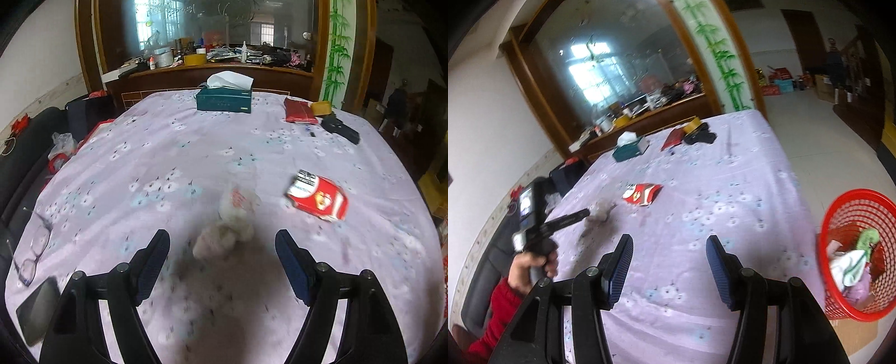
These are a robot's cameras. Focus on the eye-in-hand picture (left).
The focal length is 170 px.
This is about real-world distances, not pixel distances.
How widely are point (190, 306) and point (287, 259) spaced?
0.390 ft

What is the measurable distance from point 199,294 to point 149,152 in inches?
10.51

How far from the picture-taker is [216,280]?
16.0 cm

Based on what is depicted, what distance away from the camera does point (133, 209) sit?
220 millimetres

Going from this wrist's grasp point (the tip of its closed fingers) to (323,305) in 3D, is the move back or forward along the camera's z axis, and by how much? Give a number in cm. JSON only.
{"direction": "back", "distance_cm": 8.4}

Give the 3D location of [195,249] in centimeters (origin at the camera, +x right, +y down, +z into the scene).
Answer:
(-2.6, 6.1, 15.7)

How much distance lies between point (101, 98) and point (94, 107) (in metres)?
0.083

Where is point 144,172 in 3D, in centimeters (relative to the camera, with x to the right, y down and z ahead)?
(-13.3, -2.4, 27.3)

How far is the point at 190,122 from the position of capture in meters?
0.388

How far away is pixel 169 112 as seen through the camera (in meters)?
0.443

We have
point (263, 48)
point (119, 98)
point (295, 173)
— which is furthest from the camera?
point (119, 98)

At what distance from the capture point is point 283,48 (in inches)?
23.89

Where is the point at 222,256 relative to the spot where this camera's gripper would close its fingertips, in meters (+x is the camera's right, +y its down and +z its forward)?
(-0.001, 0.042, 0.047)

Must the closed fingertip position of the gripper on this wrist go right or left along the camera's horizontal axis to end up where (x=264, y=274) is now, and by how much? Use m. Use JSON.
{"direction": "right", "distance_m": 0.044}

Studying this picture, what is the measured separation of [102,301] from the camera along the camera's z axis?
0.429 feet

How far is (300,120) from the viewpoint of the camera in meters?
0.377

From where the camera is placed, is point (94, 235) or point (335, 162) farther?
point (335, 162)

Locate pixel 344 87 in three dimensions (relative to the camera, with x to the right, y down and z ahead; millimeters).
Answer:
(677, -553, 658)

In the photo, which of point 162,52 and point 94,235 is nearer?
point 94,235

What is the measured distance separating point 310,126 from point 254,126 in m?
0.145

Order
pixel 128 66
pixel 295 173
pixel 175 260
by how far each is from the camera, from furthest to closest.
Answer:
1. pixel 128 66
2. pixel 295 173
3. pixel 175 260

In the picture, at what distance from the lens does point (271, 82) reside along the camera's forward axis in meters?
0.650

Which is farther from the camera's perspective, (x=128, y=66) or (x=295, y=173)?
(x=128, y=66)

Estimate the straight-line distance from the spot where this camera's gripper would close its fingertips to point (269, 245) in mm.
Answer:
83

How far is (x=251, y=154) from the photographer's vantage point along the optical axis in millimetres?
301

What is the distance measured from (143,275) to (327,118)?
50.2 centimetres

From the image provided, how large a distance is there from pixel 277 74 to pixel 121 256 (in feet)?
2.674
